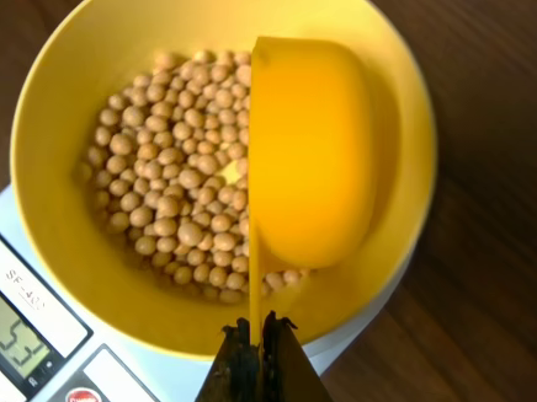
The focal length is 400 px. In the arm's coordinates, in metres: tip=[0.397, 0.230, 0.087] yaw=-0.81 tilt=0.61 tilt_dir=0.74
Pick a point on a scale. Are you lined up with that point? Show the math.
Scale: at (60, 380)
Where the gripper would land if lowered vertically: (245, 327)
Gap right in the image ≈ -0.077 m
Gap up in the image ≈ -0.022 m
Image right, in the arm's axes = (cos(yaw), sin(yaw)) = (cos(-0.81), sin(-0.81)) = (0.689, -0.724)
Image up, in the arm's axes = (-sin(yaw), cos(yaw)) = (0.724, 0.689)
Move = gap right × image right + gap up × image up = -0.077 × (0.689, -0.724) + (-0.022) × (0.724, 0.689) = (-0.069, 0.041) m
New position = tip + move = (0.397, 0.230) + (-0.069, 0.041) = (0.328, 0.271) m
Distance to move = √((-0.069)² + 0.041²) = 0.080 m
Lined up (within 0.02 m)? 0.080 ≥ 0.02, so no
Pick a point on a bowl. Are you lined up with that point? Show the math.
Bowl: at (105, 44)
Where the gripper would land if lowered vertically: (245, 327)
Gap right in the image ≈ -0.047 m
Gap up in the image ≈ 0.096 m
Image right, in the arm's axes = (cos(yaw), sin(yaw)) = (cos(-0.81), sin(-0.81)) = (0.689, -0.724)
Image up, in the arm's axes = (-sin(yaw), cos(yaw)) = (0.724, 0.689)
Move = gap right × image right + gap up × image up = -0.047 × (0.689, -0.724) + 0.096 × (0.724, 0.689) = (0.037, 0.100) m
New position = tip + move = (0.397, 0.230) + (0.037, 0.100) = (0.434, 0.330) m
Distance to move = √(0.037² + 0.100²) = 0.107 m
Lined up (within 0.02 m)? 0.107 ≥ 0.02, so no
